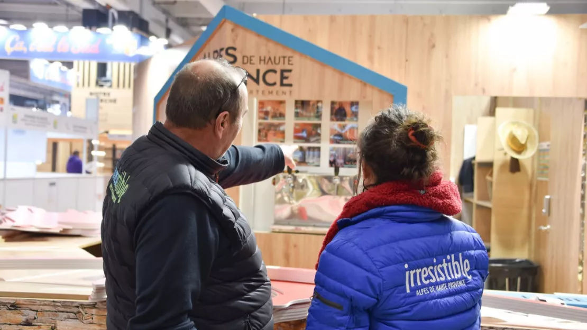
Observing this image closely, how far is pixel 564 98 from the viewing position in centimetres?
506

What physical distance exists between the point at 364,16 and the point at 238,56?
189cm

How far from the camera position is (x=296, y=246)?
4.27 meters

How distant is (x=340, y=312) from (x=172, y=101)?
643 millimetres

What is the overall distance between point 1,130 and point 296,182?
4913mm

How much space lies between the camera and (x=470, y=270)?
4.33 feet

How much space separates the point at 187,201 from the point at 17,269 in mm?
1760

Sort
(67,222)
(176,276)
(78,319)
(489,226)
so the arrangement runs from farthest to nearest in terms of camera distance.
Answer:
(489,226)
(67,222)
(78,319)
(176,276)

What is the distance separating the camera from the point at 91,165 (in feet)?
35.3

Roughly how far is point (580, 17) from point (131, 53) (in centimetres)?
639

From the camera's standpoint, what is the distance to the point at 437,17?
5.09 metres

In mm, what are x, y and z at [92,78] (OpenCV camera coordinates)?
(-4138, -1778, 10242)

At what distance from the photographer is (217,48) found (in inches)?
155

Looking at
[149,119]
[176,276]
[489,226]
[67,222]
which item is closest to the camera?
[176,276]

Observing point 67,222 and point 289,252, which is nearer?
point 67,222

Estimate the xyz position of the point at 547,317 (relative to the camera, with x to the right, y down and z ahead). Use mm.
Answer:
(982, 590, 1926)

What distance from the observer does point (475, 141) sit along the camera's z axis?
552 cm

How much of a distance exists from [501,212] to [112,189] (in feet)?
16.7

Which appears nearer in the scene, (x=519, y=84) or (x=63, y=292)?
(x=63, y=292)

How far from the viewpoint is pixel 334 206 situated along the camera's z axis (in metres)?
4.44

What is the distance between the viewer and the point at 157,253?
1.05 m

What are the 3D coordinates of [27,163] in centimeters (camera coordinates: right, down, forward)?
(-426, -2, 797)

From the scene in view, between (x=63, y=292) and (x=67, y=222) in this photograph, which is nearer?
(x=63, y=292)
